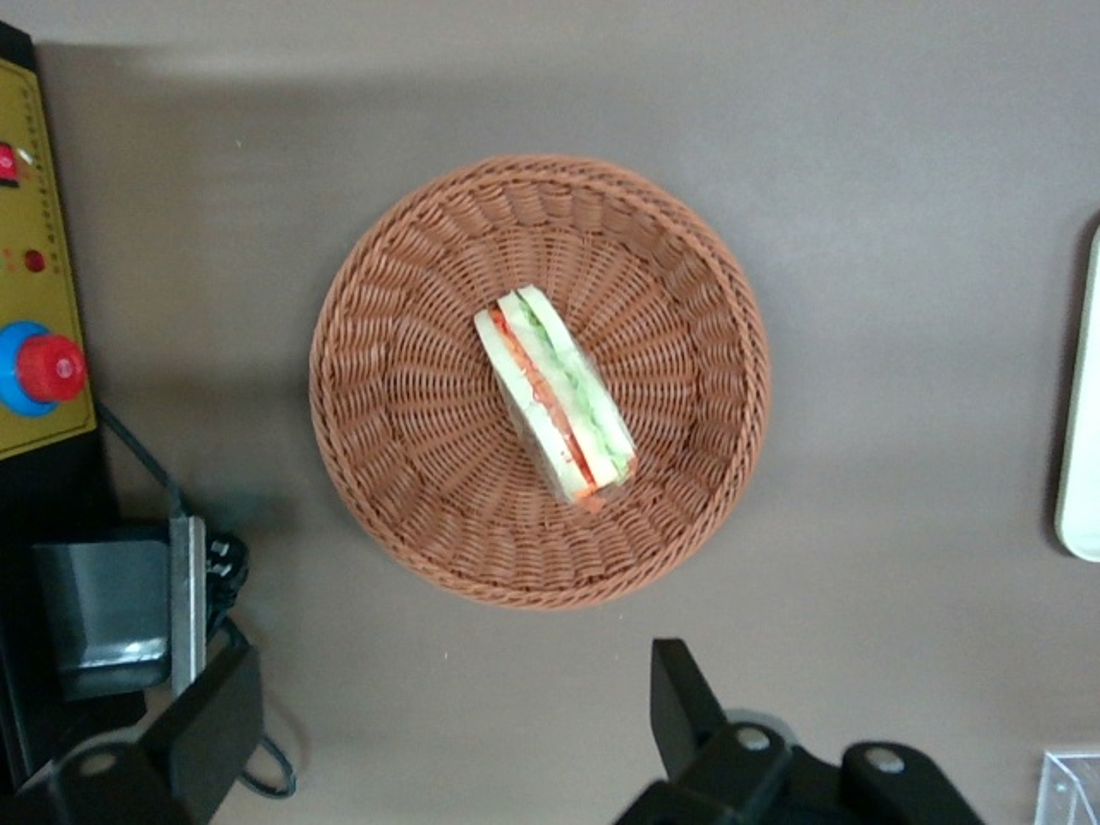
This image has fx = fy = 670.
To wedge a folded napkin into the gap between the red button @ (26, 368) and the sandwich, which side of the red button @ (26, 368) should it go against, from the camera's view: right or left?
Right.
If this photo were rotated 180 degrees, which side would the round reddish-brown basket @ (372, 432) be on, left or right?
Right.
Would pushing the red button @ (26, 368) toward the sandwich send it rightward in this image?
Yes.
